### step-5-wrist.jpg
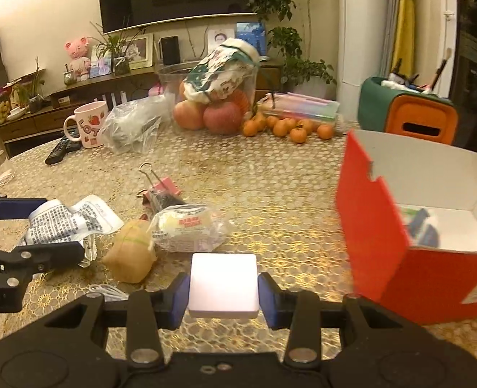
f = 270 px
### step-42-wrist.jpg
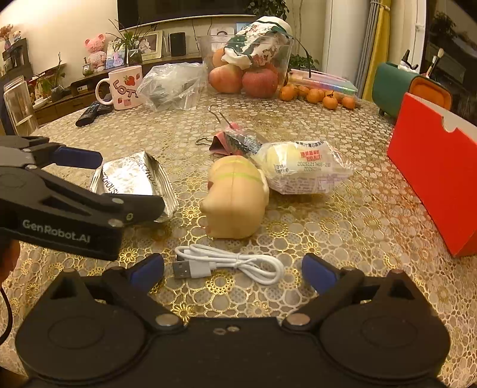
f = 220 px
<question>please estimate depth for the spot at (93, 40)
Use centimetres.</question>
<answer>126.6 cm.</answer>
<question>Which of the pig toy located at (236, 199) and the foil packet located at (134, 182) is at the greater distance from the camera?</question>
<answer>The foil packet.</answer>
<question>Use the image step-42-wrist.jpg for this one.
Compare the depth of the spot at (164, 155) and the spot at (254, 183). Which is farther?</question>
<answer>The spot at (164, 155).</answer>
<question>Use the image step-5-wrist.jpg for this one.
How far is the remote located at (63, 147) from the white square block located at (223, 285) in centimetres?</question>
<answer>61.7 cm.</answer>
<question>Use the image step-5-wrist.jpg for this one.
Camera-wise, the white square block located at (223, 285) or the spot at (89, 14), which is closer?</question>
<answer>The white square block located at (223, 285).</answer>
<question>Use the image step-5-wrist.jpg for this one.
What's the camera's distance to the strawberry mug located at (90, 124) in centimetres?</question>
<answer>53.7 cm.</answer>
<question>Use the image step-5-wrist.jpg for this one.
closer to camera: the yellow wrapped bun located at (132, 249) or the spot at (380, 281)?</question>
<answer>The spot at (380, 281).</answer>
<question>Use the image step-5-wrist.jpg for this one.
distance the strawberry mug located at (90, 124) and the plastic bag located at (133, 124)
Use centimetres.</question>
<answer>12.8 cm.</answer>
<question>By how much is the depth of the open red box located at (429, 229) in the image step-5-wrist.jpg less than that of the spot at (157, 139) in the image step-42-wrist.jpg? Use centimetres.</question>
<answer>6.6 cm.</answer>
